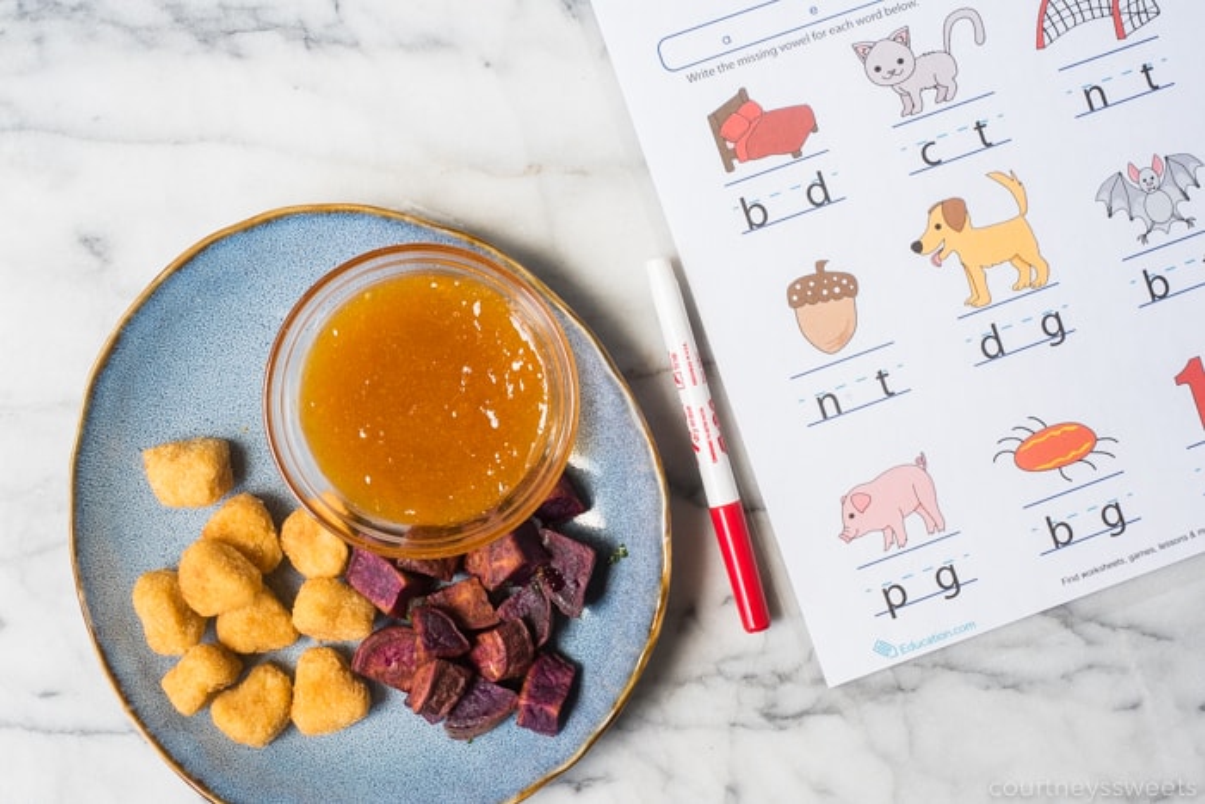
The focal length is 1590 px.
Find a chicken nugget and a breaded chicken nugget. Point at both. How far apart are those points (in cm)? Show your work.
Chicken nugget: at (327, 692), depth ≈ 56.2 cm
Breaded chicken nugget: at (190, 472), depth ≈ 55.9 cm
Gap in the image plane ≈ 9.1 cm
Depth gap = 56.2 - 55.9 = 0.3 cm
Straight-line distance = √(gap in the image plane² + depth gap²) = √(9.1² + 0.3²) = 9.1 cm
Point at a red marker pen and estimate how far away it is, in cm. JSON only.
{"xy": [710, 448], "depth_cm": 57.6}
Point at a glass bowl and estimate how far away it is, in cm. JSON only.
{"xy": [422, 402], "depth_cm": 54.4}
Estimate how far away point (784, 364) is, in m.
0.586
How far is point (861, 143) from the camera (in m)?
0.587
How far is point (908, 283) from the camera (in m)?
0.588
